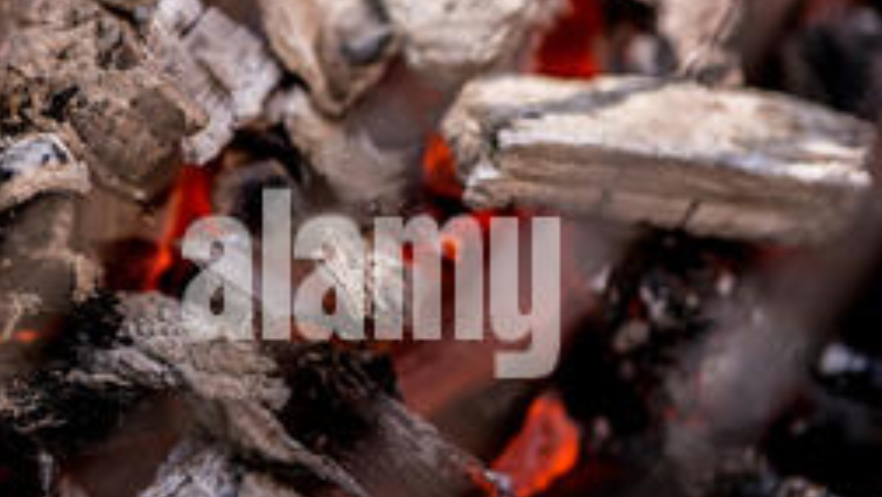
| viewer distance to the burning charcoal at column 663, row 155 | 238 mm |
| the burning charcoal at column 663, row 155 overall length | 75 mm |
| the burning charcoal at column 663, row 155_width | 25 mm |
